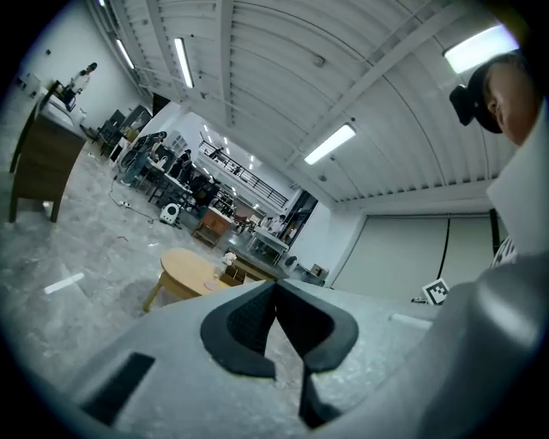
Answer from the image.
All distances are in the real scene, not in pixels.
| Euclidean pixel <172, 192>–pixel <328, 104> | 3.55 meters |
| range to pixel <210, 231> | 2.86 meters |
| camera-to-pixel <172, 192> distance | 2.62 meters |
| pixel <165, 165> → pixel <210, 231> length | 2.40 meters |
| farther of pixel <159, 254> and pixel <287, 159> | Pixel <287, 159> |
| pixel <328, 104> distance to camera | 1.38 meters |
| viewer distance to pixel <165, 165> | 2.90 meters |
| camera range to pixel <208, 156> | 5.40 meters |
